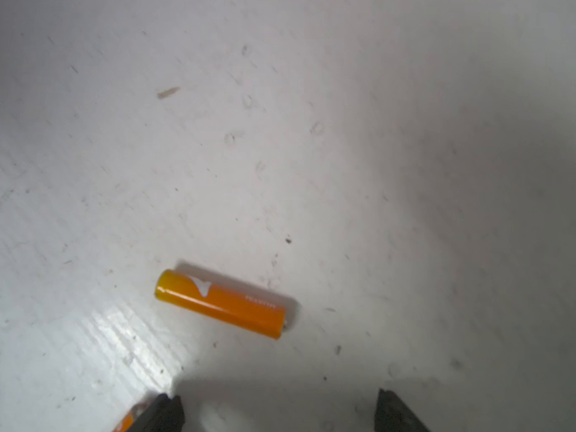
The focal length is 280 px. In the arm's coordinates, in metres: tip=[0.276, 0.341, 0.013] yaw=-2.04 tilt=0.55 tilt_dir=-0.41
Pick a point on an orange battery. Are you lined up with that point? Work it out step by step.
Orange battery: pixel (206, 297)
Spot straight below the gripper: (273, 402)
Error right in the image ~ -0.021 m
Error up in the image ~ 0.034 m
Image right, in the arm's axes = (cos(yaw), sin(yaw)) = (cos(-2.04), sin(-2.04)) = (-0.452, -0.892)
Image up, in the arm's axes = (-sin(yaw), cos(yaw)) = (0.892, -0.452)
Move = error right * image right + error up * image up = -0.021 * (-0.452, -0.892) + 0.034 * (0.892, -0.452) = (0.040, 0.003) m
New position = tip + move = (0.276, 0.341) + (0.040, 0.003) = (0.316, 0.344) m
Distance to move = sqrt(0.040**2 + 0.003**2) = 0.040 m
Lined up (within 0.02 m)? 0.040 >= 0.02, so no
